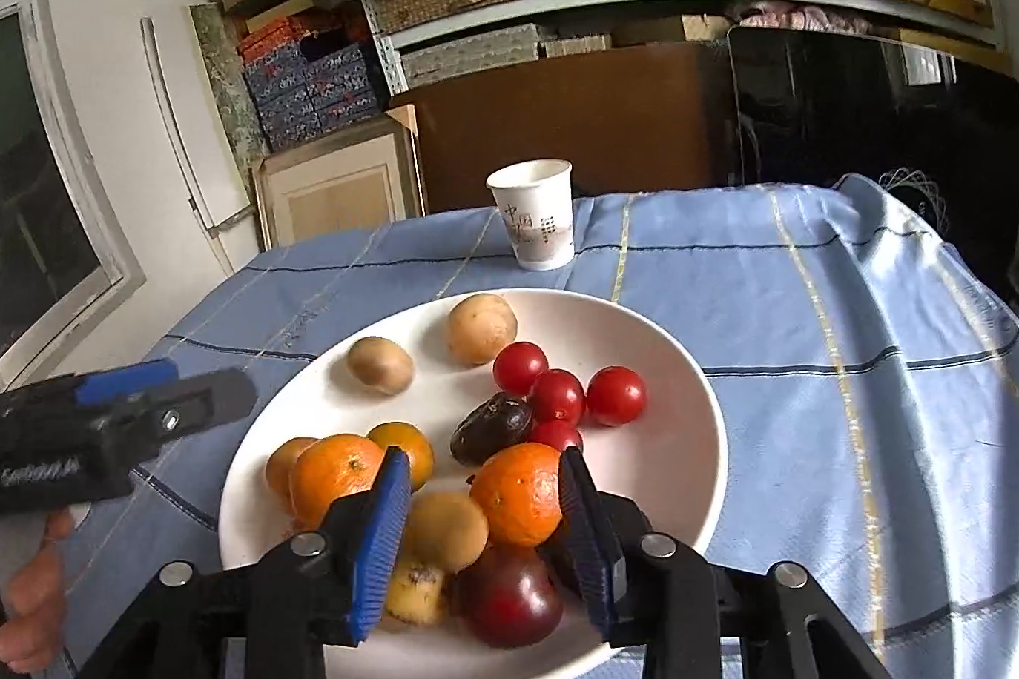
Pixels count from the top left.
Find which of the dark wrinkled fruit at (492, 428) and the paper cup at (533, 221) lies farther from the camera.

paper cup

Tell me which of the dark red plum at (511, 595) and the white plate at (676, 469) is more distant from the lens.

white plate

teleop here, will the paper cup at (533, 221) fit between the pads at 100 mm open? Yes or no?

yes

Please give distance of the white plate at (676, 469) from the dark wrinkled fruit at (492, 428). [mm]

86

